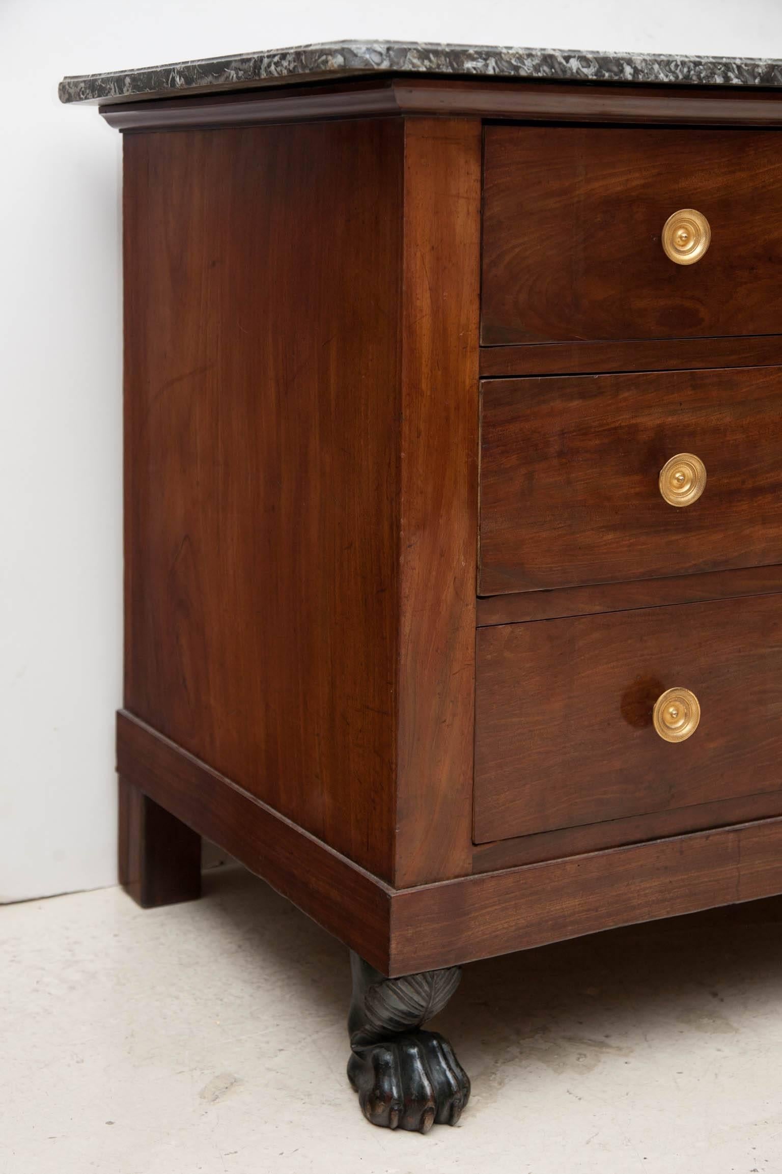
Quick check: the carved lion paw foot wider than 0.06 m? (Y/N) Y
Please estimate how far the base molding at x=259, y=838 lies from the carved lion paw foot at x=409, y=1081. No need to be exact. 0.3 m
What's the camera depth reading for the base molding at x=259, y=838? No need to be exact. 2.0 m
